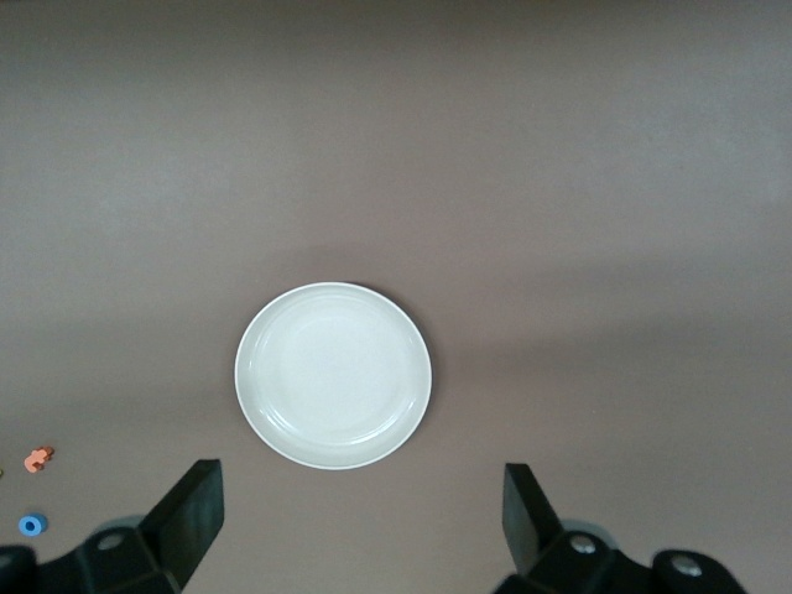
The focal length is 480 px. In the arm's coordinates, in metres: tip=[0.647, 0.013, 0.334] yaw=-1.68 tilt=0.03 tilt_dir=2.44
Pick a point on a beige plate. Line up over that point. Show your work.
Beige plate: at (333, 376)
Where the gripper would land: (390, 313)
Error right in the image: about -0.061 m
Error up in the image: about -0.068 m
Image right, in the arm's axes = (cos(yaw), sin(yaw)) = (cos(-1.68), sin(-1.68)) = (-0.109, -0.994)
Image up, in the arm's axes = (-sin(yaw), cos(yaw)) = (0.994, -0.109)
Move = error right * image right + error up * image up = -0.061 * (-0.109, -0.994) + (-0.068) * (0.994, -0.109) = (-0.061, 0.068) m
Goal = tip + move = (0.647, 0.013) + (-0.061, 0.068) = (0.586, 0.081) m
Length of the move = sqrt((-0.061)^2 + 0.068^2) = 0.091 m
Lined up already (within 0.02 m)? 0.091 >= 0.02, so no
